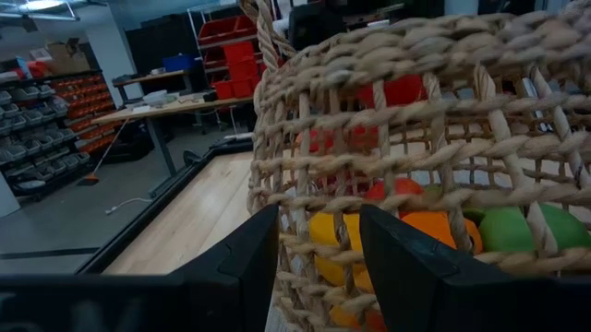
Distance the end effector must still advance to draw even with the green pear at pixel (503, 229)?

0.118 metres

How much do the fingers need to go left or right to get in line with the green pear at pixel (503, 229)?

right 0.160 metres

